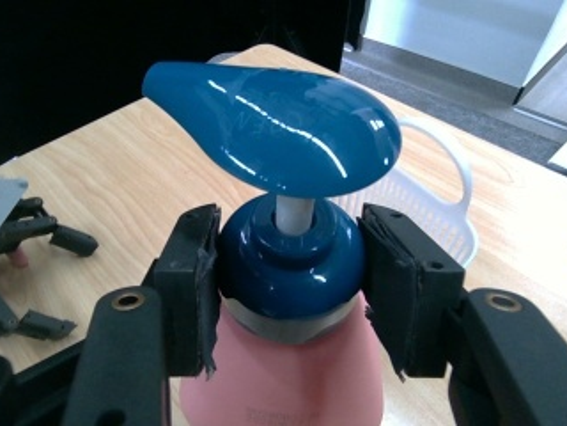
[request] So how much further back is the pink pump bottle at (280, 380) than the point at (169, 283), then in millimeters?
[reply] 21 mm
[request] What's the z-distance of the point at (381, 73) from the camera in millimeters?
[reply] 1749 mm
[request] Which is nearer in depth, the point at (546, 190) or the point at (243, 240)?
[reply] the point at (243, 240)
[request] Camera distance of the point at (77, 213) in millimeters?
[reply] 406 mm
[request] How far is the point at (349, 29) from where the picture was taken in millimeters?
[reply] 1893 mm
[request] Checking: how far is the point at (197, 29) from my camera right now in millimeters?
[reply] 1313 mm
